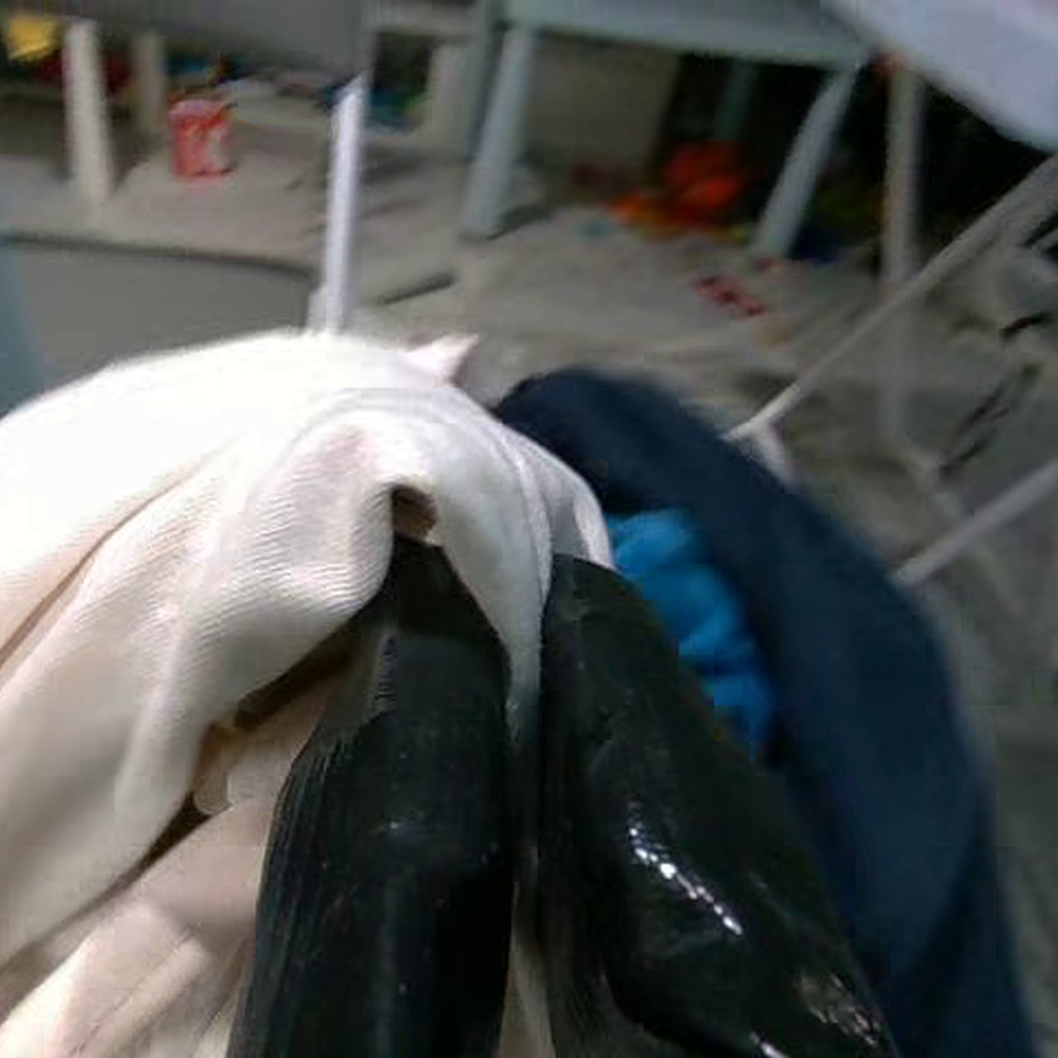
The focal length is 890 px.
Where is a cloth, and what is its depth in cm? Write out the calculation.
Pixel: (660, 552)
Opposite edges: (637, 516), (768, 733)
Apparent size = sqrt((768 - 637)^2 + (733 - 516)^2) = 253 px
Real size ≈ 6.4 cm
Depth = focal length * real size / apparent size = 890 * 6.4 / 253 = 22.5 cm
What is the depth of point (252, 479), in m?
0.082
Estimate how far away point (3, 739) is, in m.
0.091
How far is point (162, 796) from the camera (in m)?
0.090
